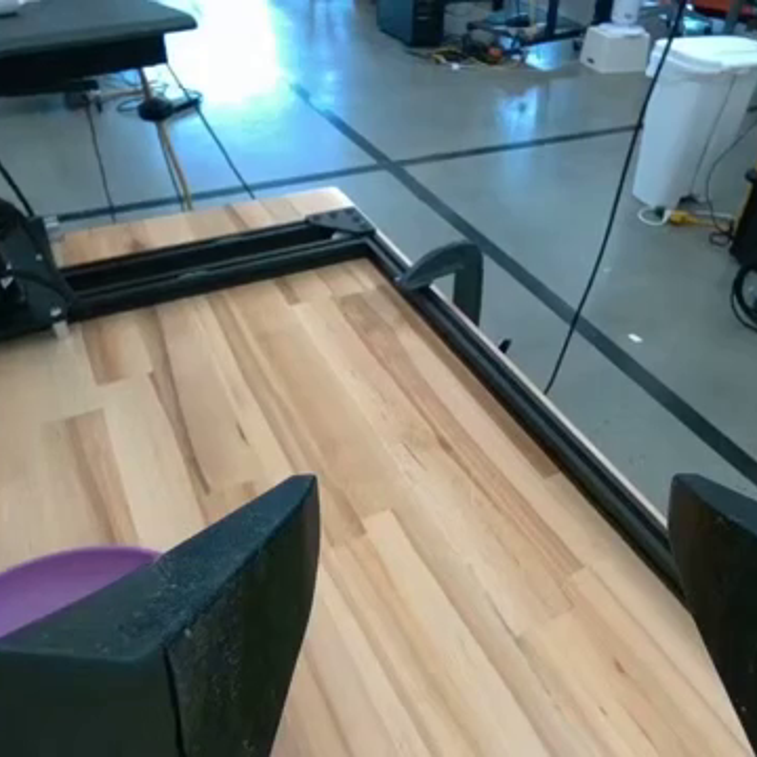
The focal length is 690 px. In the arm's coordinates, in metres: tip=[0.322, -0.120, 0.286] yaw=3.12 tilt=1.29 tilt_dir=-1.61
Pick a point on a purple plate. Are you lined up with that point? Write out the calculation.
Purple plate: at (49, 581)
Spot straight below the gripper: below the image
Gap right in the image ≈ -0.235 m
Gap up in the image ≈ 0.181 m
Image right, in the arm's axes = (cos(yaw), sin(yaw)) = (cos(3.12), sin(3.12)) = (-1.000, 0.022)
Image up, in the arm's axes = (-sin(yaw), cos(yaw)) = (-0.022, -1.000)
Move = gap right * image right + gap up * image up = -0.235 * (-1.000, 0.022) + 0.181 * (-0.022, -1.000) = (0.231, -0.186) m
Target = tip + move = (0.322, -0.120) + (0.231, -0.186) = (0.553, -0.306) m
Length of the move = sqrt(0.231^2 + (-0.186)^2) = 0.297 m
Lined up (within 0.02 m)? 0.297 >= 0.02, so no
